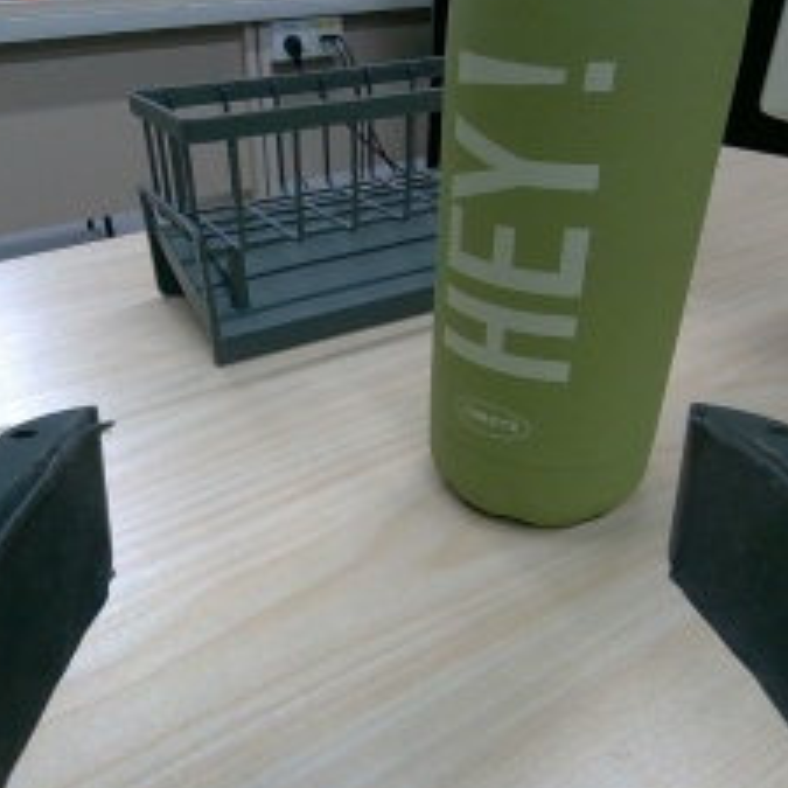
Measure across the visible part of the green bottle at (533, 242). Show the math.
Real span ≈ 6.5 cm
Edges: (439, 238), (695, 251)
Apparent span = √((695 - 439)² + (251 - 238)²) = 256 px
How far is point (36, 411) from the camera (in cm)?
30.9
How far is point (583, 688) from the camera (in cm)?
18.4
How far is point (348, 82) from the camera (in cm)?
40.2
